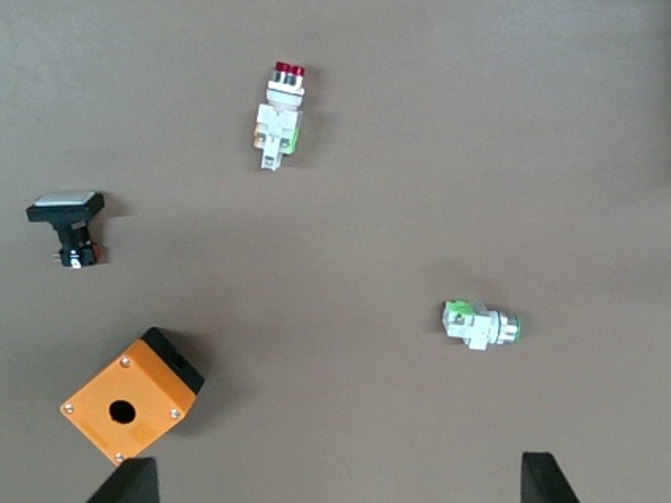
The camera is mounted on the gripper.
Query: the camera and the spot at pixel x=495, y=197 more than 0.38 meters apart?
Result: Yes
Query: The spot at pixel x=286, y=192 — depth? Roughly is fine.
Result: About 0.52 meters
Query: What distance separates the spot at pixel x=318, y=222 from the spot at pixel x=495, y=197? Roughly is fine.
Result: About 0.15 meters
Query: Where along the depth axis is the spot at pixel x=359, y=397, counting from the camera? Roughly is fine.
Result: About 0.57 meters
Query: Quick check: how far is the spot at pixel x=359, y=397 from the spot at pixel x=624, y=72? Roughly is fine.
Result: About 0.36 meters
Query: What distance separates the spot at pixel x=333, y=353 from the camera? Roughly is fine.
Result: About 0.56 meters
